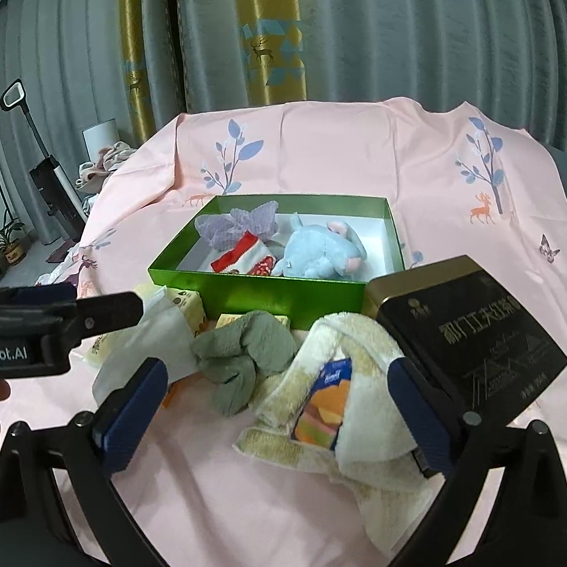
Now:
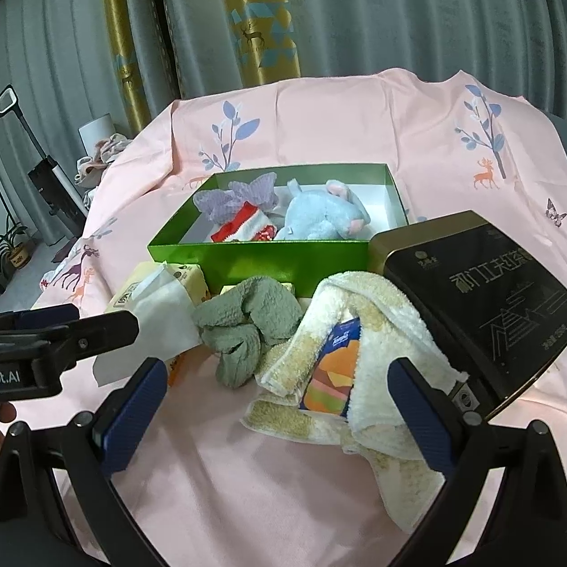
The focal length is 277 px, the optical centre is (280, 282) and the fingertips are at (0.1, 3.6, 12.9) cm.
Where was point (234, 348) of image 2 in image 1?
[230, 379]
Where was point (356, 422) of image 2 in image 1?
[342, 455]
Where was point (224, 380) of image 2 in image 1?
[219, 407]
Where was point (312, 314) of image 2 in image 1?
[306, 350]
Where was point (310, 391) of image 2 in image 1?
[301, 423]
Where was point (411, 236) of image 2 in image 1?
[406, 282]
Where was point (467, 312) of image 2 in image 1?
[452, 361]
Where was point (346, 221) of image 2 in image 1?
[344, 259]
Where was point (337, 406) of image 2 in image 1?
[326, 440]
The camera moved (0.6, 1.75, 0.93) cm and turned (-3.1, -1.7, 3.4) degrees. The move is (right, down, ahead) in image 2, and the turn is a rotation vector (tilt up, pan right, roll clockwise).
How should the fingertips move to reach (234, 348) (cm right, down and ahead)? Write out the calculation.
Match in image 1: (230, 379)
Lens distortion: too large to triangulate
Estimated depth ≈ 20.9 cm
Right of the camera ≈ -3.6 cm
Down from the camera ≈ 5.1 cm
From the fingertips = (right, down, depth) - fingertips = (-3.6, 5.1, 20.9) - (0.1, 3.6, 12.9) = (-3.7, 1.5, 8.0) cm
Would closing now pinch that exact spot? no
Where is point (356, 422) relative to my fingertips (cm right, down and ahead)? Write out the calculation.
Match in image 1: (342, 455)
Lens distortion: too large to triangulate
Estimated depth ≈ 13.6 cm
Right of the camera ≈ 4.2 cm
Down from the camera ≈ 7.7 cm
From the fingertips = (right, down, depth) - fingertips = (4.2, 7.7, 13.6) - (0.1, 3.6, 12.9) = (4.1, 4.1, 0.7) cm
Would closing now pinch that exact spot? no
